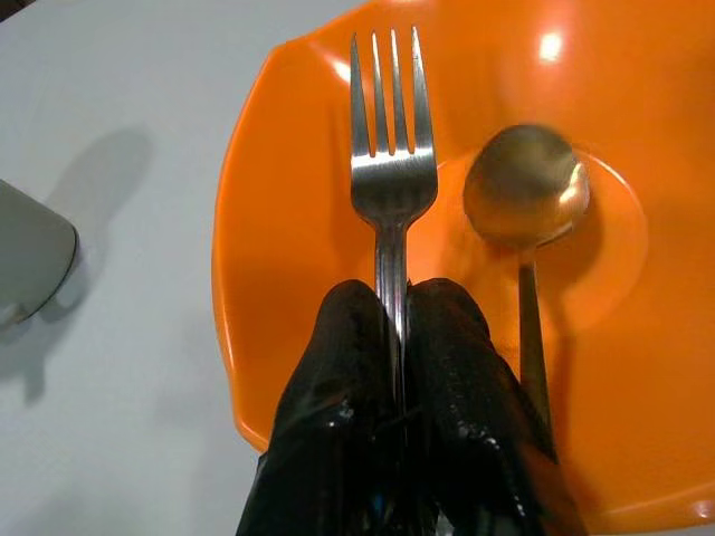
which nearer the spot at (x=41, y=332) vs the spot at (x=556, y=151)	the spot at (x=556, y=151)
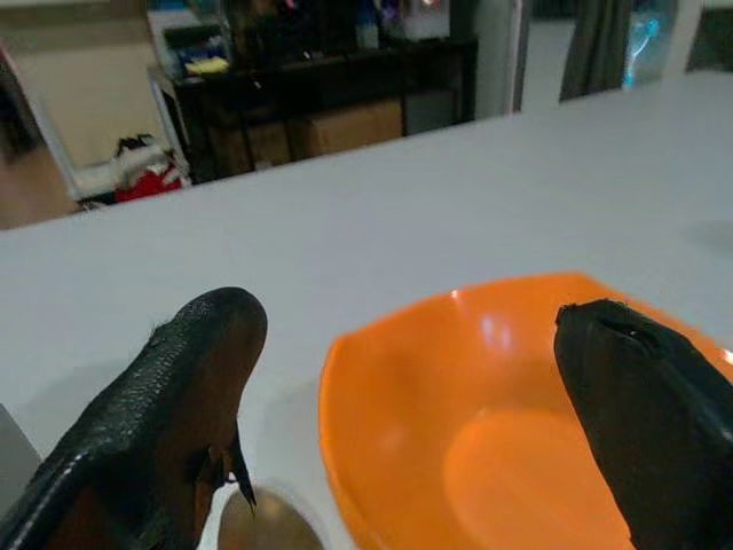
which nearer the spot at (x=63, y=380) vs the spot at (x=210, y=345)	the spot at (x=210, y=345)
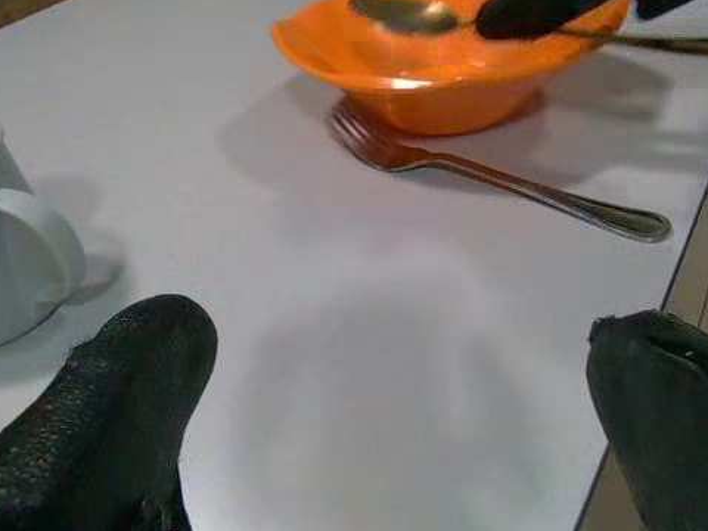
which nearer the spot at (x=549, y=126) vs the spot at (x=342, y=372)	the spot at (x=342, y=372)
